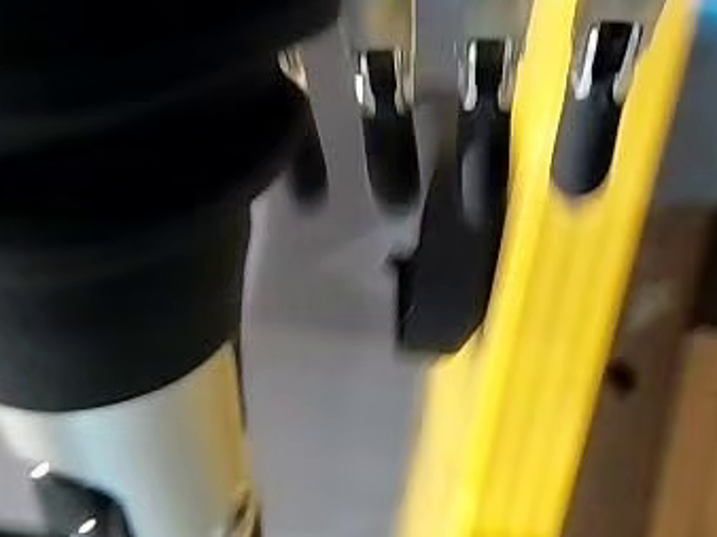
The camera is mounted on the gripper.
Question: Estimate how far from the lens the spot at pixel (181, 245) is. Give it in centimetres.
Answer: 8.1 cm.

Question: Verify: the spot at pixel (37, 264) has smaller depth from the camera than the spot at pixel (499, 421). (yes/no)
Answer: Yes.

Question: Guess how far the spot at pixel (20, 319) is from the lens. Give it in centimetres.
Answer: 12.3 cm.

